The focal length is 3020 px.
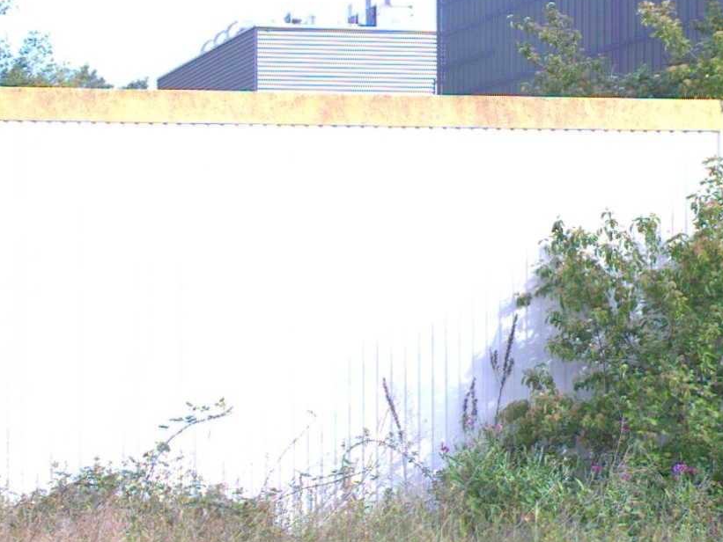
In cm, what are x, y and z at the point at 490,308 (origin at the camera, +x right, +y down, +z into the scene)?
(76, 22, 1789)

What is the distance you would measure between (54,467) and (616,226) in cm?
361

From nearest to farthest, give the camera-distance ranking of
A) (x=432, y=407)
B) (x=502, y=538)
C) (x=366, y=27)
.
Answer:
1. (x=502, y=538)
2. (x=432, y=407)
3. (x=366, y=27)

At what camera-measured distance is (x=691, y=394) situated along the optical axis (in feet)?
57.1

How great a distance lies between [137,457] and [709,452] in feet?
10.9

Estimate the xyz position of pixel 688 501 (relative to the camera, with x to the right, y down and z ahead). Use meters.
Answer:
(1.84, 1.30, 16.95)

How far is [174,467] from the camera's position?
55.5 feet

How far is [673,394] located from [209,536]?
305cm

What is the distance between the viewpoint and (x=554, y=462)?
58.5 ft

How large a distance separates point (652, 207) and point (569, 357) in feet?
3.39

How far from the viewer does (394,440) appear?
17721 mm

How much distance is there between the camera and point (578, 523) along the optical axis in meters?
15.3

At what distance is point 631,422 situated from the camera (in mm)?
17421

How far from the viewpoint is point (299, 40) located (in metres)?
75.5

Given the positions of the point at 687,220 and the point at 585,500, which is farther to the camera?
the point at 687,220

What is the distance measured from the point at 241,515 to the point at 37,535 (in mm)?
1096

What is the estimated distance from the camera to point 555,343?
1792cm

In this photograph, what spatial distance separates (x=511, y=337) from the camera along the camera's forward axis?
17904 mm

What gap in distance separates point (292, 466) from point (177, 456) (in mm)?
849

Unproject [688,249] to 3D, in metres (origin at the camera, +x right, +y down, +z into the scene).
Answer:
(1.93, -0.13, 17.82)

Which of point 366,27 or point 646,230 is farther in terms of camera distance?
point 366,27

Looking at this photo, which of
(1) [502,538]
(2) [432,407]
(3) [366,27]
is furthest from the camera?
(3) [366,27]

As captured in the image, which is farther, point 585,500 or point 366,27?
point 366,27
